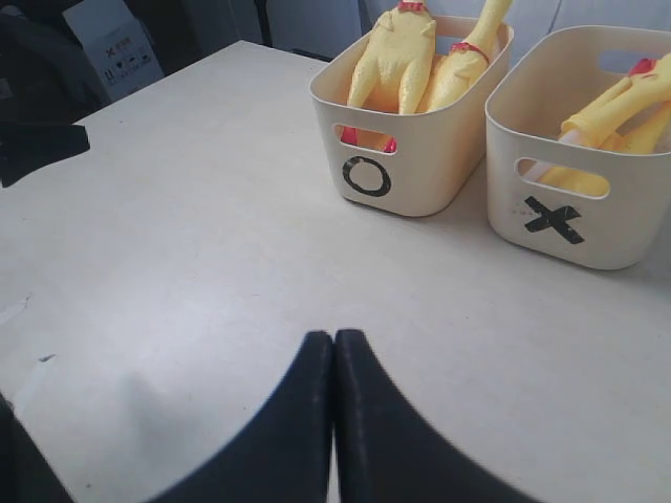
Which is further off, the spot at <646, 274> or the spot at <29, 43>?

The spot at <29, 43>

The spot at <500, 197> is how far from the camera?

0.516 meters

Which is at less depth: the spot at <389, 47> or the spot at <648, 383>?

The spot at <648, 383>

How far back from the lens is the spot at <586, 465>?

0.376 meters

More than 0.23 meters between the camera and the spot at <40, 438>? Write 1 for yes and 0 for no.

1

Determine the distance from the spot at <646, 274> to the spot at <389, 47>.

0.370 meters

